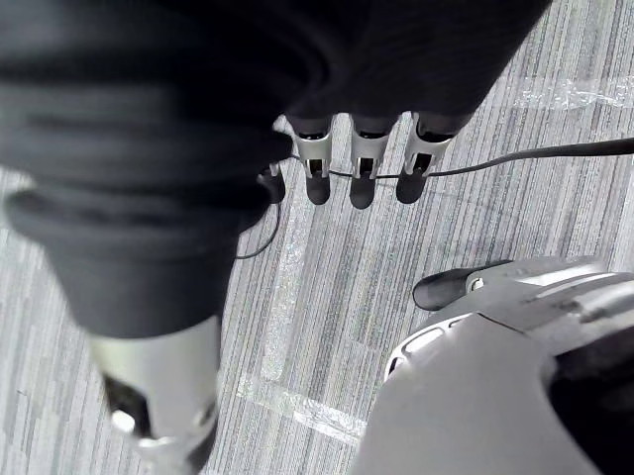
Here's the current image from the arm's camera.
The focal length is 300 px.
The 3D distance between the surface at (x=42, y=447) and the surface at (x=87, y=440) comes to 19 cm.
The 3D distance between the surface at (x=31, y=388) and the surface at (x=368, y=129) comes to 114 cm.
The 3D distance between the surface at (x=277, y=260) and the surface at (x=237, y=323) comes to 17 cm.
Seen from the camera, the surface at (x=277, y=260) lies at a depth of 66 cm.
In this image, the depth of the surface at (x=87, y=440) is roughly 74 cm.
